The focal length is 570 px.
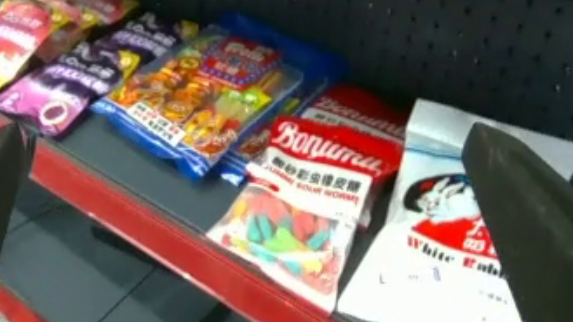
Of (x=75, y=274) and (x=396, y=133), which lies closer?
(x=396, y=133)

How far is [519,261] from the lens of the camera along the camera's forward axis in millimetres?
114

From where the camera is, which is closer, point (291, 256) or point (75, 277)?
point (291, 256)

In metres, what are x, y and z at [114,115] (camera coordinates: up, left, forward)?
(0.047, 0.182, 0.592)

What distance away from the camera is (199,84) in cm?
62.8

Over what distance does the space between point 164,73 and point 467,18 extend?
12.51 inches

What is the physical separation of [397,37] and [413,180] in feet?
0.635

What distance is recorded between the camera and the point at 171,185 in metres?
0.560

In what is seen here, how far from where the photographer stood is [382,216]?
530 millimetres

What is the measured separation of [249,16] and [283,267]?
0.372m

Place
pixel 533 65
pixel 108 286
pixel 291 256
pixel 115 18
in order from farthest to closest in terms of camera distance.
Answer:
1. pixel 108 286
2. pixel 115 18
3. pixel 533 65
4. pixel 291 256

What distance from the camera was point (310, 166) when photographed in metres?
0.541

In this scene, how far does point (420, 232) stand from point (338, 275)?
7.7 centimetres

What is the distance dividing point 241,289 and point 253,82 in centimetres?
23.9

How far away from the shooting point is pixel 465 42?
24.19 inches

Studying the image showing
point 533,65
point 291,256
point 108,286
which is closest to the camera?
point 291,256

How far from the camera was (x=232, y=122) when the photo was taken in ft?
1.939

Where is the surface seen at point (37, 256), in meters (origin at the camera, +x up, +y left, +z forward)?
(-0.172, 0.441, 0.970)

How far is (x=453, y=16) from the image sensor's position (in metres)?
0.605

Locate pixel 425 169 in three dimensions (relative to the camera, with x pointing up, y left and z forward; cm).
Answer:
(-0.8, -12.1, 53.5)

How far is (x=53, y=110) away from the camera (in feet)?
2.003

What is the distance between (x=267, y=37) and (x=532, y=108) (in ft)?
0.960

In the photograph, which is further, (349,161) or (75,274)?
(75,274)
